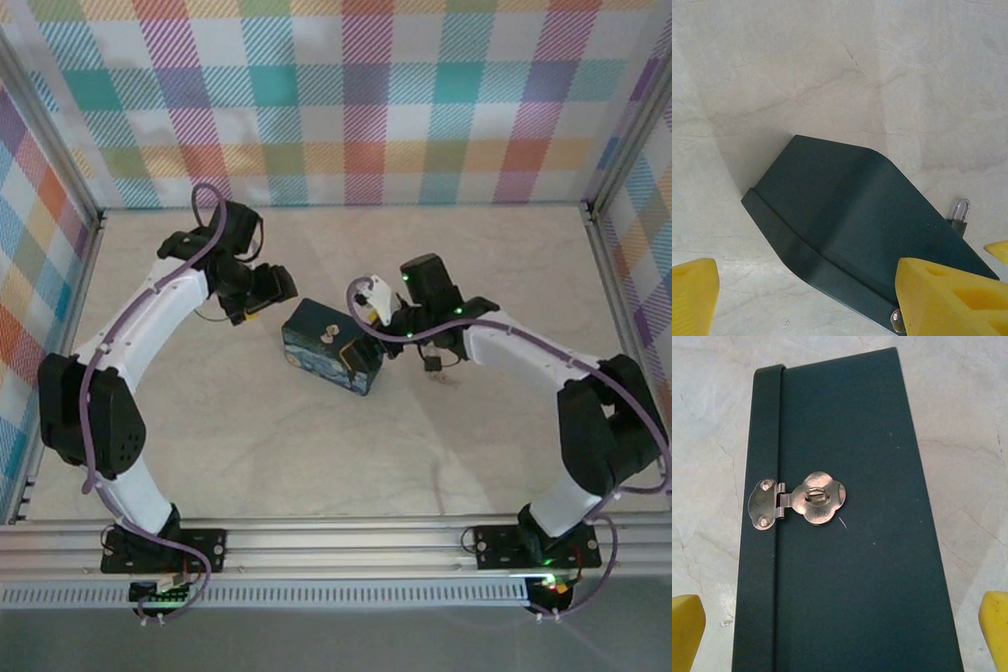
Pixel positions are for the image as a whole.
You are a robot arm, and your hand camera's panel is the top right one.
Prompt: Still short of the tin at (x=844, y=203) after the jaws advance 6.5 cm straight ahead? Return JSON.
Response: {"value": false}

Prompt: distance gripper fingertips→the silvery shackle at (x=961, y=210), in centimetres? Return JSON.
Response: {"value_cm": 34.3}

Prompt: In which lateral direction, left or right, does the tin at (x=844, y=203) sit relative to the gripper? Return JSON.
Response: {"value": "right"}

